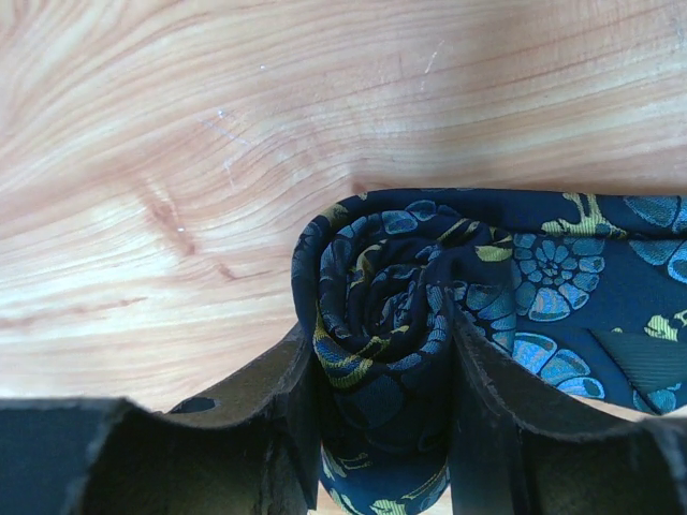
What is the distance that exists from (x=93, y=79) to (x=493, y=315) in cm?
17.0

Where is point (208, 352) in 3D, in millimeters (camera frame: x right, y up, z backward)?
(-67, -48, -241)

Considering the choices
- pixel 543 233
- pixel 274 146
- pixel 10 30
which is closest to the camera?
pixel 543 233

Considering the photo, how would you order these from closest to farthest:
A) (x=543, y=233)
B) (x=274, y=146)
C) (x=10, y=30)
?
(x=543, y=233), (x=274, y=146), (x=10, y=30)

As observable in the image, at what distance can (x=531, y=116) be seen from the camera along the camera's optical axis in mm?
126

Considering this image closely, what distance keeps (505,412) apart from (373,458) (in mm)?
56

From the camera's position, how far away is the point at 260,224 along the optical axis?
18.6 centimetres

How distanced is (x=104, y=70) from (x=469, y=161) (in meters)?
0.14

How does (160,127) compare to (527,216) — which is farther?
(160,127)

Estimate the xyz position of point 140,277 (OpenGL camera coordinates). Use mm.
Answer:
(-97, -10, -233)

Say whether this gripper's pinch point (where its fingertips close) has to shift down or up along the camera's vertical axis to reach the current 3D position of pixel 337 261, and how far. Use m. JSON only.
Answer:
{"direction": "up", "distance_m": 0.018}

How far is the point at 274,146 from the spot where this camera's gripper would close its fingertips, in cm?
7.1

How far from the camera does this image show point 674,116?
0.364 ft

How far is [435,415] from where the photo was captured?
111 millimetres

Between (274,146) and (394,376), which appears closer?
(394,376)

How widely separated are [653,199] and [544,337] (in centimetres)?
5.2

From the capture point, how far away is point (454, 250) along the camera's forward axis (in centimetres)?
13.1

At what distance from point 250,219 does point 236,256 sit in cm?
2.2

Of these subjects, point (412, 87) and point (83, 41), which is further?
point (83, 41)

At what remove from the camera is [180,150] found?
18.5 centimetres

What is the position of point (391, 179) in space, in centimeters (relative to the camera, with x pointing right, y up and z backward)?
(1.6, 2.6, -15.3)

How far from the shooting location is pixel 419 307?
0.393ft

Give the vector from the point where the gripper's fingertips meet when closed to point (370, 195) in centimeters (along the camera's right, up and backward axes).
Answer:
(-0.5, 3.9, -0.3)

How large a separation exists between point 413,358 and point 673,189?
0.284 ft

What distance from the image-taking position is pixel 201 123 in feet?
0.57

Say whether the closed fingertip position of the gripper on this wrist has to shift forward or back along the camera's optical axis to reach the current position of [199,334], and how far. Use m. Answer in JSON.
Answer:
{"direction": "forward", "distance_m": 0.089}

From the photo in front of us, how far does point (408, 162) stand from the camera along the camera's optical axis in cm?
14.8
